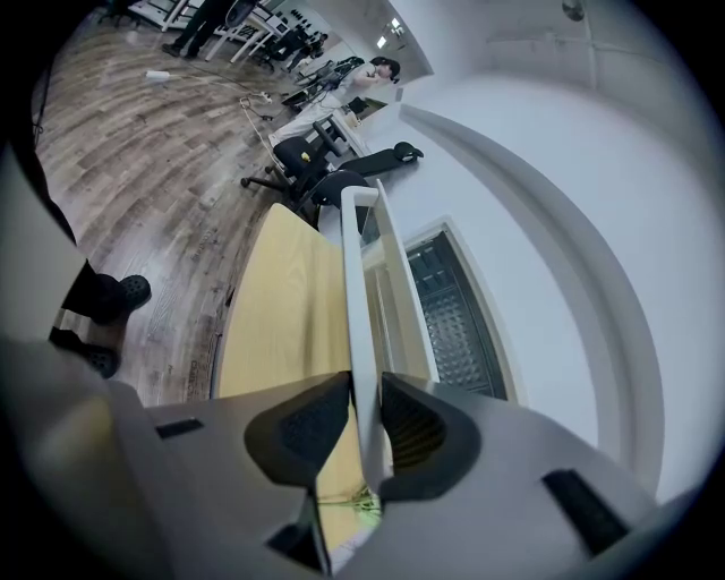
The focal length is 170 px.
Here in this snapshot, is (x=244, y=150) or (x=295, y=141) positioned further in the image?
(x=244, y=150)

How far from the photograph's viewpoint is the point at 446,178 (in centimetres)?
88.3

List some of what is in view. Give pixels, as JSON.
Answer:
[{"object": "handle bar", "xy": [361, 283]}]

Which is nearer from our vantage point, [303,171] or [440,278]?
[440,278]

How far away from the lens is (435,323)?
0.480 meters

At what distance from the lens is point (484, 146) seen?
2.342ft

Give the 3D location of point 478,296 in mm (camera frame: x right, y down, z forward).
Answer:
(166, 9, 232)

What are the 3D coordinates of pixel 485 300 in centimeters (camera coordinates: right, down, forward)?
(17.0, 1.5, 21.9)

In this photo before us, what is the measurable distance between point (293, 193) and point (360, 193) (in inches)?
54.00

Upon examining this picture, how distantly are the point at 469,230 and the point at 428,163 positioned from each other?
2.337 feet

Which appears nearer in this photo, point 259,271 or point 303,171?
point 259,271

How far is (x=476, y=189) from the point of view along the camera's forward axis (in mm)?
744

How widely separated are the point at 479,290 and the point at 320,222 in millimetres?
1602

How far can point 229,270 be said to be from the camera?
79.6 cm

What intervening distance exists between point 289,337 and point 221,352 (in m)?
0.095

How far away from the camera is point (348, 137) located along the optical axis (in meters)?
1.272

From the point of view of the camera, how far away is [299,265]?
0.994 ft

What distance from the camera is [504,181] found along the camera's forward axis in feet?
2.163
